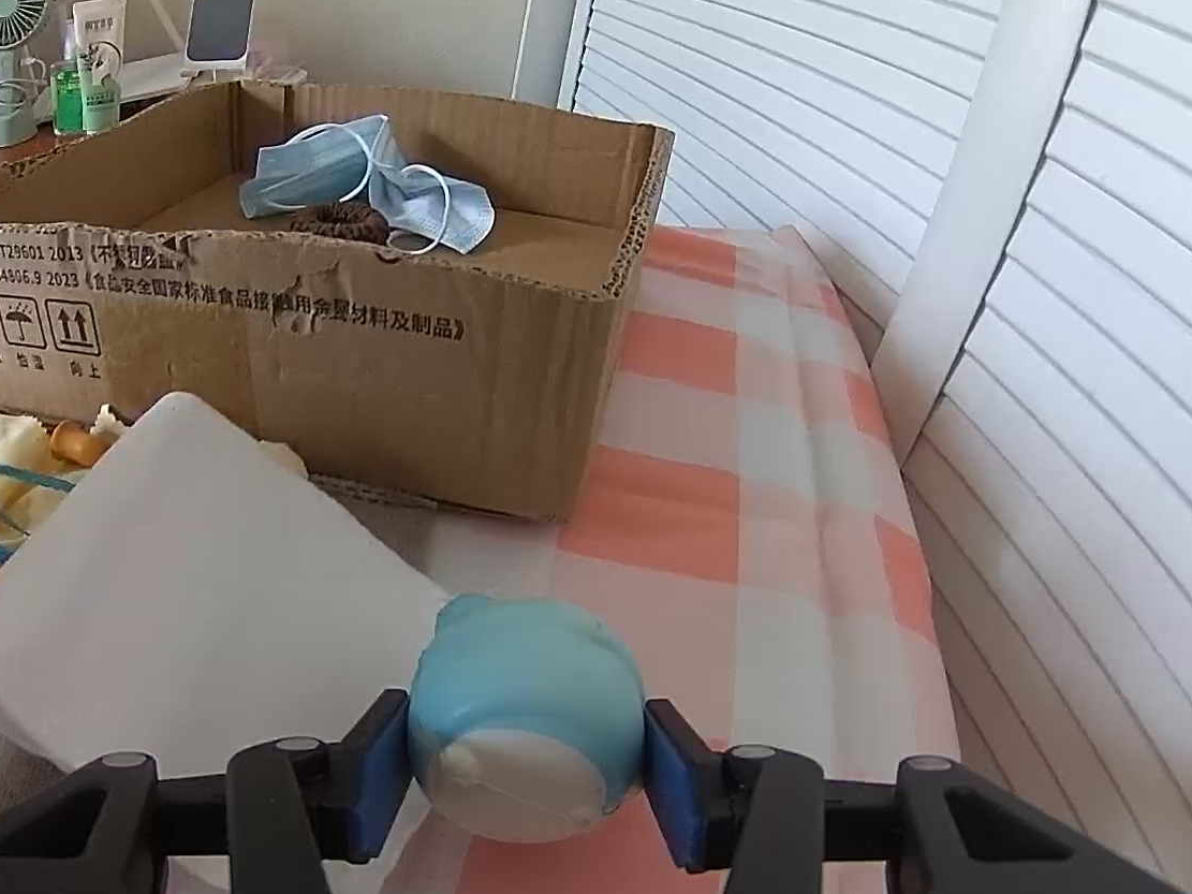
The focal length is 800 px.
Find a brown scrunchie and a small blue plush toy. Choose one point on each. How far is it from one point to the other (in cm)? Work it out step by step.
Brown scrunchie: at (355, 210), depth ≈ 34.8 cm
Small blue plush toy: at (529, 694), depth ≈ 12.9 cm
Offset in the image plane ≈ 19.3 cm
Depth offset = 34.8 − 12.9 = 21.9 cm
Straight-line distance = √(offset in the image plane² + depth offset²) = √(19.3² + 21.9²) = 29.2 cm
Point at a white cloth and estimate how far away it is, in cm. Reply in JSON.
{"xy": [201, 607], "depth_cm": 15.9}
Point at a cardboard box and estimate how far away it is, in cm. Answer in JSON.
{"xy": [87, 274], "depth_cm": 20.1}
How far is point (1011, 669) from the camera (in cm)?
30.0
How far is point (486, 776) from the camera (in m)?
0.128
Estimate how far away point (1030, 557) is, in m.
0.290
